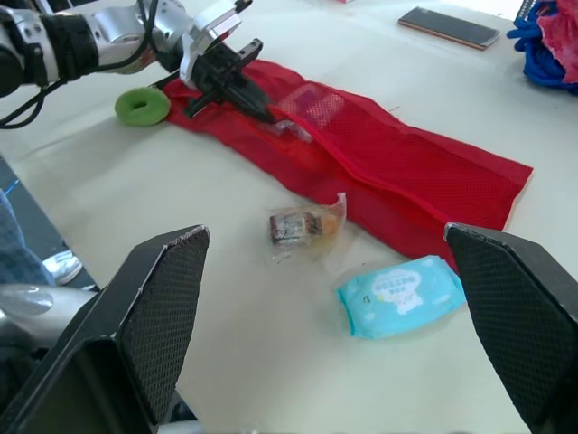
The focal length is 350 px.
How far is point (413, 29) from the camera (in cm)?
59.7
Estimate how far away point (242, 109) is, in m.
0.41
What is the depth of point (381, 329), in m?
0.26
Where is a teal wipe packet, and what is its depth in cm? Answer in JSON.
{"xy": [392, 300], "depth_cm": 26.5}
